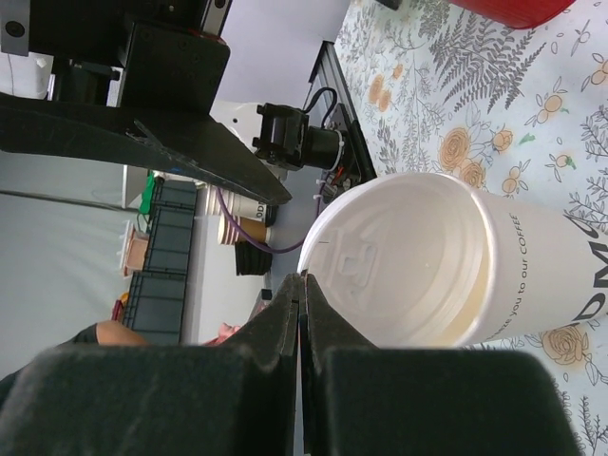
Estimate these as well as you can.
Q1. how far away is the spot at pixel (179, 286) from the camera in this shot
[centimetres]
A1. The spot at pixel (179, 286) sits about 249.7 centimetres away.

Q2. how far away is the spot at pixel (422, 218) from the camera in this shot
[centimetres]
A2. The spot at pixel (422, 218) sits about 16.0 centimetres away.

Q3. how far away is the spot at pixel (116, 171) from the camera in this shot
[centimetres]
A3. The spot at pixel (116, 171) sits about 331.0 centimetres away.

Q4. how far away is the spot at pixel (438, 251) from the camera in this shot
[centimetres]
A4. The spot at pixel (438, 251) sits about 16.5 centimetres away.

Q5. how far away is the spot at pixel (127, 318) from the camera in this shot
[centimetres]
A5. The spot at pixel (127, 318) sits about 230.3 centimetres away.

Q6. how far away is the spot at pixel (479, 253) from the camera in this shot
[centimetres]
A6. The spot at pixel (479, 253) sits about 15.7 centimetres away.

